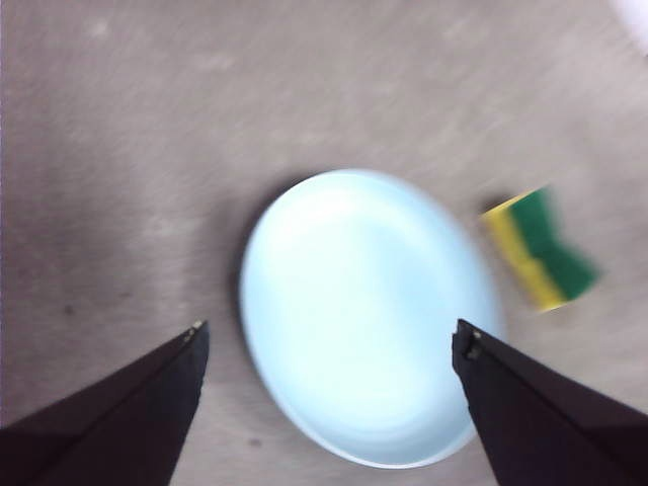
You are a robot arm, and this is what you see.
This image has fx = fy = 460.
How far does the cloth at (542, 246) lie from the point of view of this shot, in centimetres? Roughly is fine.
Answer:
41
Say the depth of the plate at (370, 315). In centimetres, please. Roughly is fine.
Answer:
33
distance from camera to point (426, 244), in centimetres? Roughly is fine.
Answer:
37
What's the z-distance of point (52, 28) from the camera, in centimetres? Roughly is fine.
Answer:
31
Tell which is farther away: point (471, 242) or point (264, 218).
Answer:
point (471, 242)
